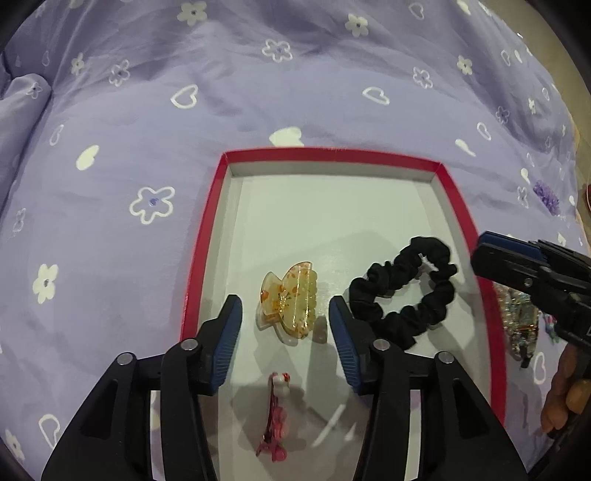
Q: Please tell me the depth of the surface at (223, 344) as seen from the camera. Reply in plain English.
A: Depth: 8.3 cm.
Q: How far is the surface at (325, 255) from where the picture was taken? Reply in plain English.
A: Around 16.0 cm.
Q: Check whether the surface at (384, 205) lies at a greater depth than the surface at (150, 277). Answer yes or no.
A: yes
Q: Can you tell how far the surface at (468, 347) is from the camera? Reply in plain English.
A: Somewhere near 11.9 cm.
Q: What is the true 3D distance from the surface at (201, 138) to the surface at (325, 255)? Reply in plain English.
A: roughly 16.4 cm
